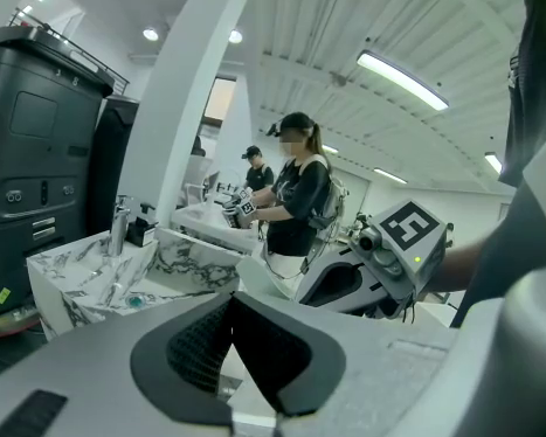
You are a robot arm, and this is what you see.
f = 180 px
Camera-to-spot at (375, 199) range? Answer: 5.51 m
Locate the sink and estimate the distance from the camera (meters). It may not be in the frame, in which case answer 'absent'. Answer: (82, 279), 0.24 m
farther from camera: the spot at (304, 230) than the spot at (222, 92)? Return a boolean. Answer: False
